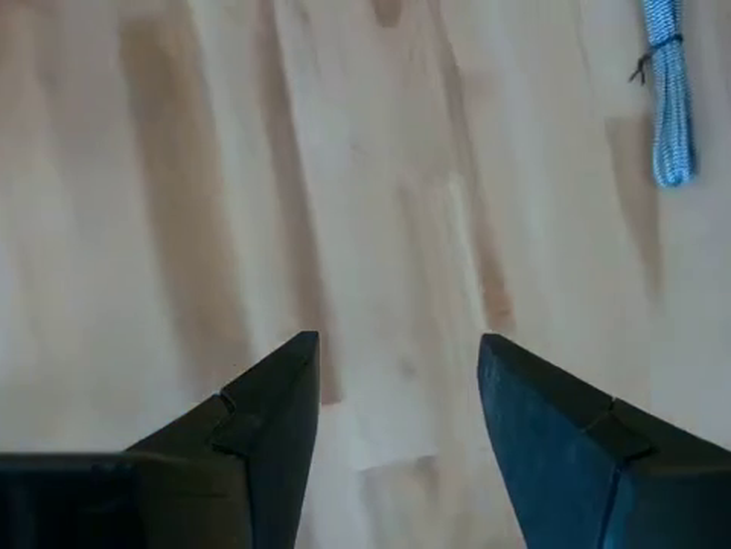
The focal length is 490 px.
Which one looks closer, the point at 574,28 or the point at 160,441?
the point at 160,441

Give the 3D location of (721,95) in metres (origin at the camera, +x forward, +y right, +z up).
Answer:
(0.315, 0.227, 0.114)

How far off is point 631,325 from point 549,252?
0.068 metres

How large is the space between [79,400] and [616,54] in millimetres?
379

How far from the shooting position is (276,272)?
11.10 inches

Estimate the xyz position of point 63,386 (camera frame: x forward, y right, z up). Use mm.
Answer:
(267, -166, -62)

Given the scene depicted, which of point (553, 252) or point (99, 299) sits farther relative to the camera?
point (553, 252)

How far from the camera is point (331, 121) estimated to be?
29.1cm

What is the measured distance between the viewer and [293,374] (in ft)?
0.272

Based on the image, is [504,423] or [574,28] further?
[574,28]

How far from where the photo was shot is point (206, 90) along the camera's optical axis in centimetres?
28.5

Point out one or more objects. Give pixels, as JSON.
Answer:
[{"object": "cable", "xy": [666, 92]}]

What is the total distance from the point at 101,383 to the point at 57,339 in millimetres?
34

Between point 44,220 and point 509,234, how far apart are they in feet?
0.873

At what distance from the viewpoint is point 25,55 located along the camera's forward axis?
10.90 inches

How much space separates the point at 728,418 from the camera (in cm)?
30.1

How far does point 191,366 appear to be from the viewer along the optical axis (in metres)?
0.274

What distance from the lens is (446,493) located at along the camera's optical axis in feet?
0.926
